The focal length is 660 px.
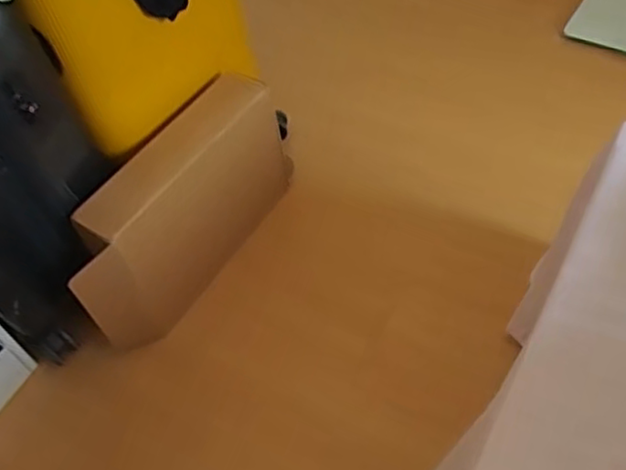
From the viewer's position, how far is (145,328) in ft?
3.410

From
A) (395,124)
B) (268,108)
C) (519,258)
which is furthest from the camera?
(395,124)

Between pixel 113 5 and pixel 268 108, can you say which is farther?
pixel 268 108

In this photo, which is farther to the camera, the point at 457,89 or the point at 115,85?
the point at 457,89

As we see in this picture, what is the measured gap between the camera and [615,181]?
67.8cm

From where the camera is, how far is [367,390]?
3.876 feet

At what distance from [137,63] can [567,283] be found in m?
0.654

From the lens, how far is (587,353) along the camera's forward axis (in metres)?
0.572

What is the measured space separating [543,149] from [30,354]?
976 mm

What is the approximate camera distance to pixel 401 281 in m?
1.191

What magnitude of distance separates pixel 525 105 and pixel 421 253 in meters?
0.418

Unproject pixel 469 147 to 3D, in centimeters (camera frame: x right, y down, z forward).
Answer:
(31.4, -17.5, 131.1)

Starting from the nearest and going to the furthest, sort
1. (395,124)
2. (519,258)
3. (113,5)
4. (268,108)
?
(113,5), (268,108), (519,258), (395,124)

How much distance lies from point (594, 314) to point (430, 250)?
0.623 metres

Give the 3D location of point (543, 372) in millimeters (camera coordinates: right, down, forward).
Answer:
(202, 121, 578)

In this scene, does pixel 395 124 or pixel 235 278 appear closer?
pixel 235 278

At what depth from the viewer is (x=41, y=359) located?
1.062 meters

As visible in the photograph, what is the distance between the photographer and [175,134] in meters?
1.027

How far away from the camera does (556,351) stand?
1.915ft

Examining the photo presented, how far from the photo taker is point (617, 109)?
51.95 inches

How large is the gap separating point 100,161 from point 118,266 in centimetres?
17.1

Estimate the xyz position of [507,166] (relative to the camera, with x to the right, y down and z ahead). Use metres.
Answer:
(0.379, -0.132, 1.267)

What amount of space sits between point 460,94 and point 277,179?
48.6 centimetres
